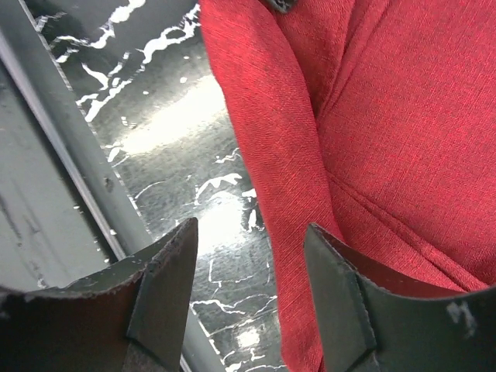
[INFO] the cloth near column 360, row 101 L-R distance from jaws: 7.3 centimeters to the right
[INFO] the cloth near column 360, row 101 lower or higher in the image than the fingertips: higher
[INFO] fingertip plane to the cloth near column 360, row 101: 8.8 centimeters
